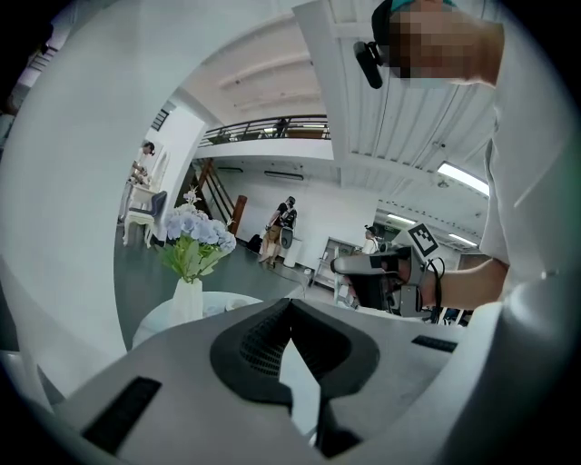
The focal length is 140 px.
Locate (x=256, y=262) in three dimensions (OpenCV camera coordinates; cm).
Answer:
(-66.4, 59.3, 267.8)

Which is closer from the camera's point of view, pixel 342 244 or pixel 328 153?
pixel 328 153

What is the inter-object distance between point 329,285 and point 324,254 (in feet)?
2.53

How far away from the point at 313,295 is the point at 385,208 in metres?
3.25

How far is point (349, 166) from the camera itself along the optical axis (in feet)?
8.04

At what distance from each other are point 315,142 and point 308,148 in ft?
0.65

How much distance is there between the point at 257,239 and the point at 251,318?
3538mm

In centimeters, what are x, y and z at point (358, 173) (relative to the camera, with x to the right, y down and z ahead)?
(151.8, -134.2, 271.9)

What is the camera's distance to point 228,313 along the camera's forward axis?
0.08 m

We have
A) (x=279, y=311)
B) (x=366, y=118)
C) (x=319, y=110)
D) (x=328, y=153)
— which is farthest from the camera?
(x=319, y=110)

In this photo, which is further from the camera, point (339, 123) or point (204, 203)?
point (204, 203)

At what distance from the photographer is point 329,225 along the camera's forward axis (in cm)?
326.2

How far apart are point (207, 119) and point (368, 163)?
5614mm

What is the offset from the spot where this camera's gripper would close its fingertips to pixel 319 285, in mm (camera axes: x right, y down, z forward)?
(717, 1235, 3109)

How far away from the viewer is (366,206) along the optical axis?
10.006 feet

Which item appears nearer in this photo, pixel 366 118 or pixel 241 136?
pixel 366 118

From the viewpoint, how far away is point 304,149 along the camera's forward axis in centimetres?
245.8

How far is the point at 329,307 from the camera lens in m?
0.09

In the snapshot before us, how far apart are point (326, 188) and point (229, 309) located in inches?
135.73

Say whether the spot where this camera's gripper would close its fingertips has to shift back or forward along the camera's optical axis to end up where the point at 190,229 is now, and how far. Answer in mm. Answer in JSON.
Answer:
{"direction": "forward", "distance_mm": 92}

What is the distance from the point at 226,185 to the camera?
14.033 ft

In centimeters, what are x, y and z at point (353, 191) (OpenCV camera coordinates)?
(159.1, -105.3, 315.7)

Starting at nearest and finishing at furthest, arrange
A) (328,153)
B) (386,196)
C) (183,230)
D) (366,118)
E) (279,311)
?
1. (279,311)
2. (183,230)
3. (366,118)
4. (328,153)
5. (386,196)

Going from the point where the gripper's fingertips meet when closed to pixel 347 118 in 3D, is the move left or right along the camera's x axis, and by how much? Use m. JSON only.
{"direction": "right", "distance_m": 0.733}

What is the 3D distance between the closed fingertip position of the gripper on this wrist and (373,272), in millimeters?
145

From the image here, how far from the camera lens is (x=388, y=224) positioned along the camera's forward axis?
165.42 inches

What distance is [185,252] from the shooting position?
0.719 feet
